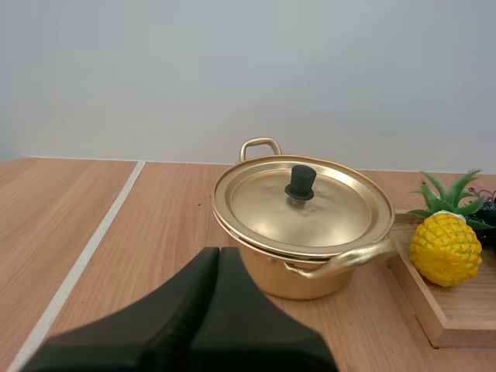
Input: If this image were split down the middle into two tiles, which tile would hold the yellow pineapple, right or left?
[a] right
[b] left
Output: [a] right
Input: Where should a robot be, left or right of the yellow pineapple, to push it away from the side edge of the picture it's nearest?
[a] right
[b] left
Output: [a] right
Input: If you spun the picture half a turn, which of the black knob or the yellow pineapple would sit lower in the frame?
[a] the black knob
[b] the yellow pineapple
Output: [a] the black knob
